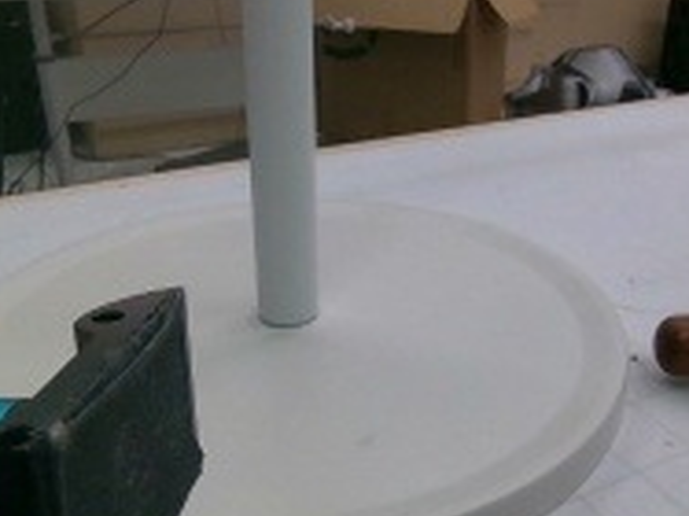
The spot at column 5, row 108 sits 2.627 m from the camera.
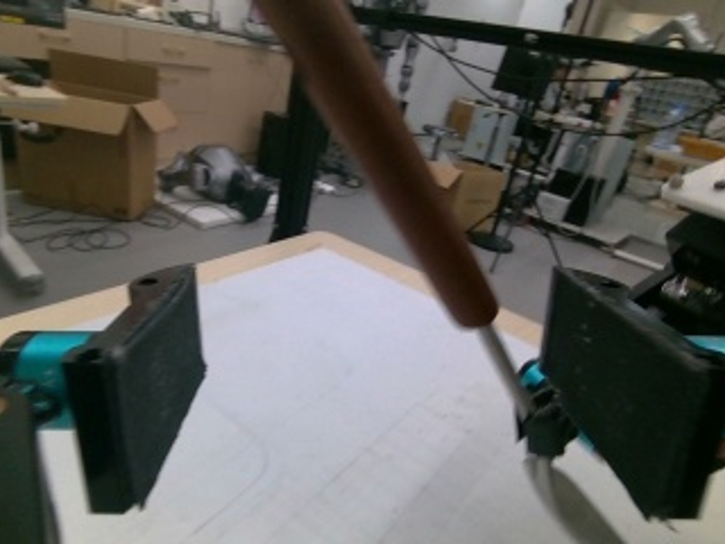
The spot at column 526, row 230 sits 3.507 m from the camera.
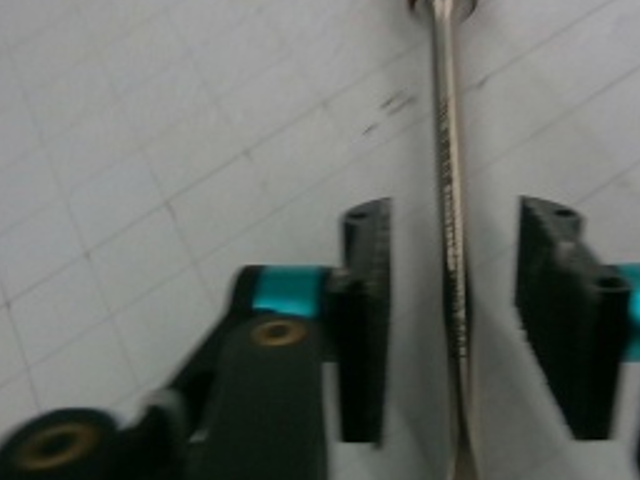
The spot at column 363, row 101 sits 0.140 m from the camera.
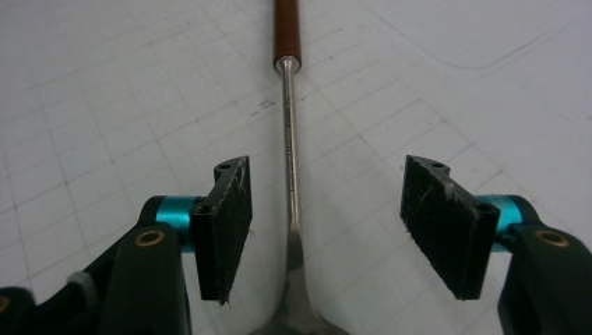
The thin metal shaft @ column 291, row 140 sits 0.162 m from the camera.
